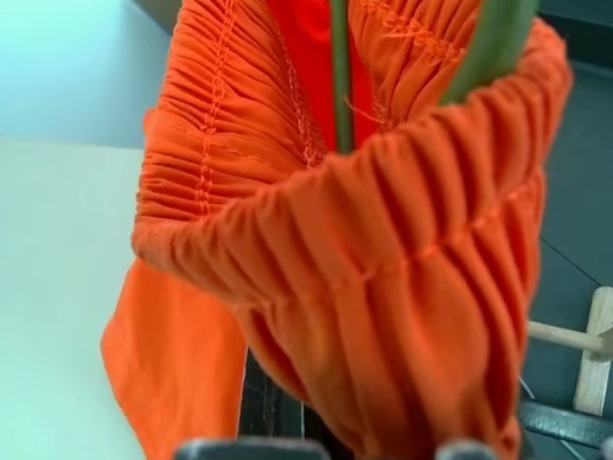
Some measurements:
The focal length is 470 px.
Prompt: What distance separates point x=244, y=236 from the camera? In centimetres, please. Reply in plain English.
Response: In camera coordinates, point x=244, y=236 has a depth of 9.3 cm.

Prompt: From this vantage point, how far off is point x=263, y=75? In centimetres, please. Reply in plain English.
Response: From the lens, point x=263, y=75 is about 14.5 cm away.

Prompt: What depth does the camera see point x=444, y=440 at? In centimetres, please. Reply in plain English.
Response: Point x=444, y=440 sits 8.6 cm from the camera.

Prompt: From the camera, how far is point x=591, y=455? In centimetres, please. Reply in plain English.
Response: In this image, the depth of point x=591, y=455 is roughly 69.7 cm.

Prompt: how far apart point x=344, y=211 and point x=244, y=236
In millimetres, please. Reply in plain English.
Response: Measured point to point, point x=344, y=211 and point x=244, y=236 are 21 mm apart.

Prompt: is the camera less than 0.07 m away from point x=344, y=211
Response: No.

